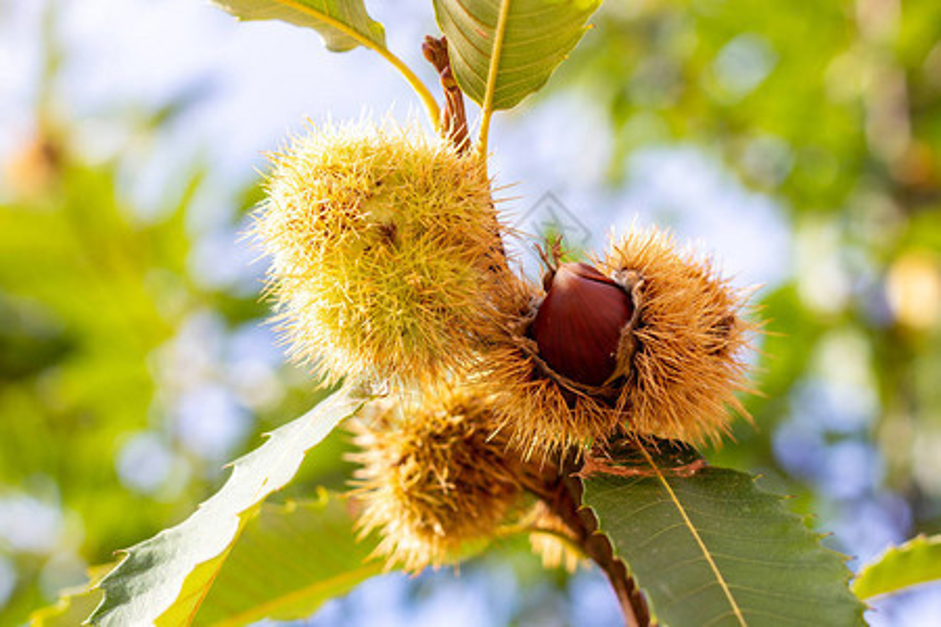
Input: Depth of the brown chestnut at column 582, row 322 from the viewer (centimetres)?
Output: 28.4 cm
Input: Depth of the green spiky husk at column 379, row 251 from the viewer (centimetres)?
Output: 28.2 cm
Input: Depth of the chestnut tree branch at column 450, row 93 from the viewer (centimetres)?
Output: 30.7 cm
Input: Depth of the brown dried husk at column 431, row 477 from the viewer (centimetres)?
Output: 32.9 cm
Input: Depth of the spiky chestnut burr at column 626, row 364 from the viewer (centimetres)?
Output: 28.9 cm
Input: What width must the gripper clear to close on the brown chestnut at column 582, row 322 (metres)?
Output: 0.027 m
